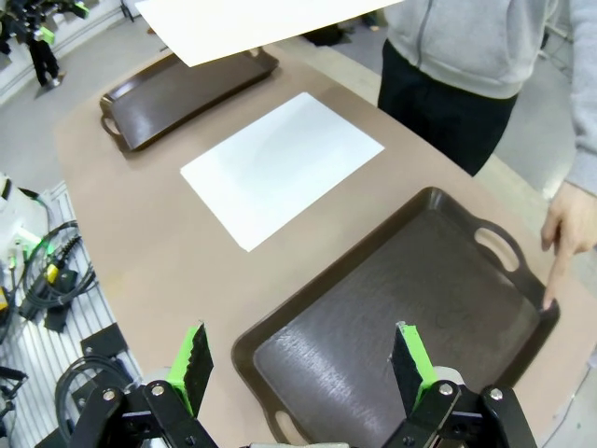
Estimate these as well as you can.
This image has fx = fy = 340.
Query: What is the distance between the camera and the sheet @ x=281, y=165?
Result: 0.562 metres.
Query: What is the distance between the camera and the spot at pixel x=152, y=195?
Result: 0.560 metres.
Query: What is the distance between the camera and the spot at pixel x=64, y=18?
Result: 2.536 metres.
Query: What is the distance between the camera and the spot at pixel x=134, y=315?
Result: 0.457 metres.
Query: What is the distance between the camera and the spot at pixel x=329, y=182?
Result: 0.537 metres.
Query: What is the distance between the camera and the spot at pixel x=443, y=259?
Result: 0.452 metres.
